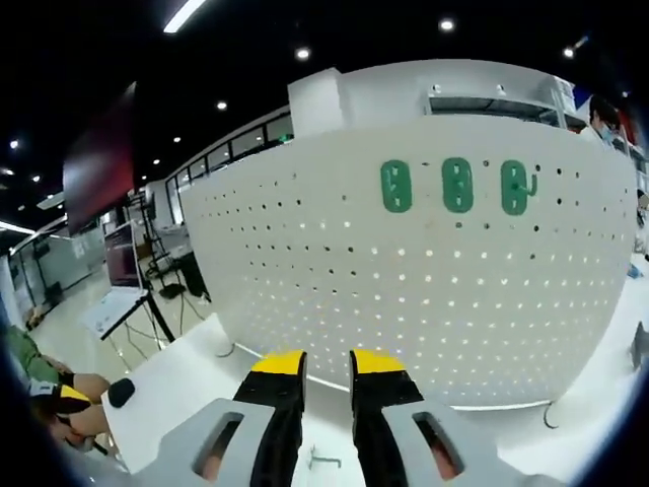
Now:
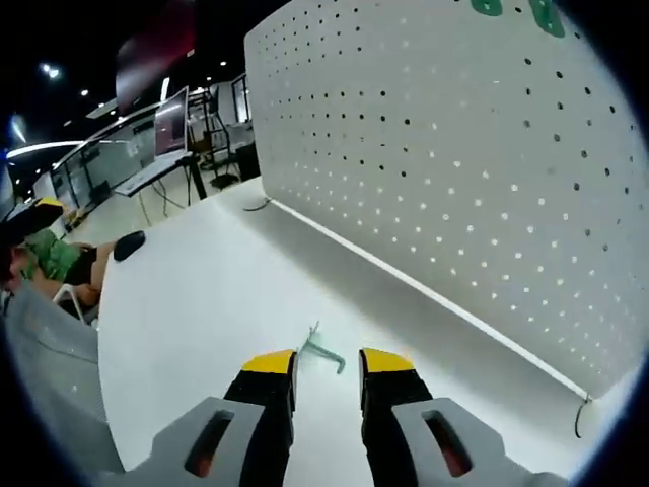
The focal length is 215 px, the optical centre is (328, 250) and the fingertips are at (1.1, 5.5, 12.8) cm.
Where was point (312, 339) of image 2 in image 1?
[315, 454]
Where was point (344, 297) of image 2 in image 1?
[328, 421]
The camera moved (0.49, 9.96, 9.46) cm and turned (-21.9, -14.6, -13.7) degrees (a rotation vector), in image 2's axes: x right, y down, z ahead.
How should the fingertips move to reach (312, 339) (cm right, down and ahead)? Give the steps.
Match in image 1: (315, 454)
Lens distortion: too large to triangulate
Estimated depth ≈ 19.6 cm
Right of the camera ≈ -1.5 cm
Down from the camera ≈ 8.7 cm
From the fingertips = (right, down, depth) − fingertips = (-1.5, 8.7, 19.6) − (1.1, 5.5, 12.8) = (-2.6, 3.2, 6.8) cm
Between the fingers? no
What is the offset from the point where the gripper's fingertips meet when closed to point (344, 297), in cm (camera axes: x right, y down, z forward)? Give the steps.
Match in image 1: (328, 421)
Lens distortion: too large to triangulate
Estimated depth ≈ 23.6 cm
Right of the camera = (x − centre x) × depth ÷ focal length = (344 − 328) × 23.6 ÷ 215 = 1.8 cm
Down from the camera = (y − centre y) × depth ÷ focal length = (297 − 250) × 23.6 ÷ 215 = 5.2 cm
From the fingertips = (right, down, depth) − fingertips = (1.8, 5.2, 23.6) − (1.1, 5.5, 12.8) = (0.7, -0.3, 10.8) cm
Between the fingers? no
